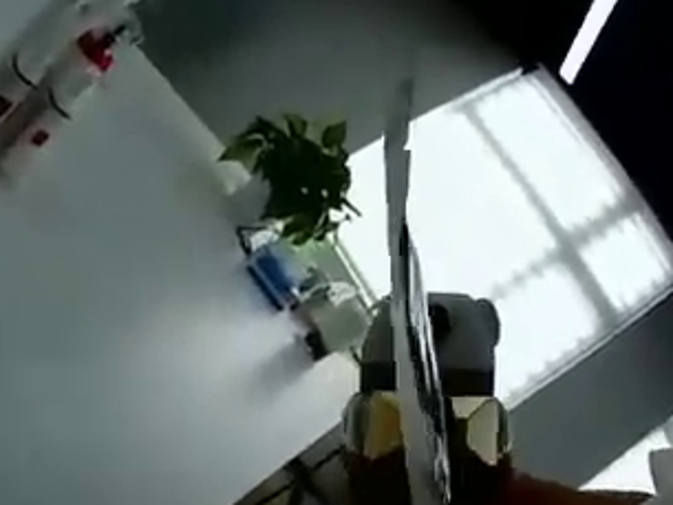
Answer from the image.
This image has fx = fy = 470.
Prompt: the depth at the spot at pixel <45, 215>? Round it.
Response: 38 cm.

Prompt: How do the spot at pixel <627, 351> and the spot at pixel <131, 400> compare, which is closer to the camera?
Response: The spot at pixel <131, 400>.

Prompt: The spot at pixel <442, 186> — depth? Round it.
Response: 271 cm.

